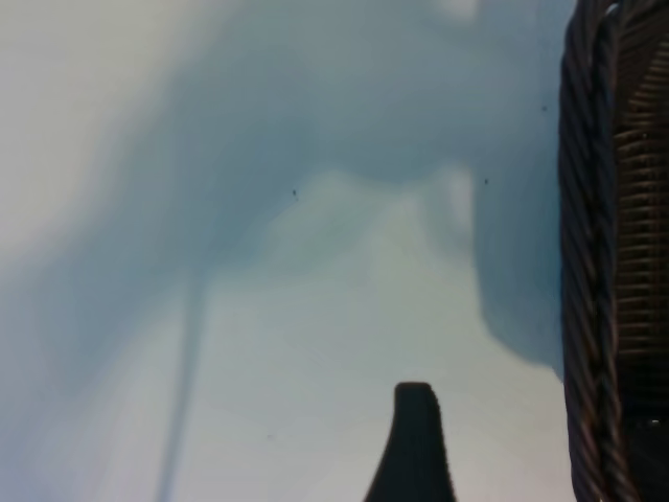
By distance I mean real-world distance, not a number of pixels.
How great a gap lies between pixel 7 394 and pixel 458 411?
181 mm

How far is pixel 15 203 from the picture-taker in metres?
0.22

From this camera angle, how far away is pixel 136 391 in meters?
0.21

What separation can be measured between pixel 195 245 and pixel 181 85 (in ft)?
0.21

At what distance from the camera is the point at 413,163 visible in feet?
0.70

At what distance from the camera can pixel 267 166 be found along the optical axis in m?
0.21

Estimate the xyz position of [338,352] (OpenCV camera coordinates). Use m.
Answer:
(-0.001, 0.045, 0.209)

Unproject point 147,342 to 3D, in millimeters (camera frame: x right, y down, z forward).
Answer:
(-77, 42, 216)

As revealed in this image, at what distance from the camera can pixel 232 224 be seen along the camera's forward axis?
212mm

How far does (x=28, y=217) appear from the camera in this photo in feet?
0.72

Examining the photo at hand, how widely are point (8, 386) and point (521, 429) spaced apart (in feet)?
0.68

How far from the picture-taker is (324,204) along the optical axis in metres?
0.21

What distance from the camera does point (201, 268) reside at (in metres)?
0.21

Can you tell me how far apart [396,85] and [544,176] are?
70 millimetres

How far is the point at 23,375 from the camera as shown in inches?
8.59

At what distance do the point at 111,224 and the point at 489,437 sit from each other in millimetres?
174

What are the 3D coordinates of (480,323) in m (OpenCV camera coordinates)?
(0.056, 0.035, 0.219)
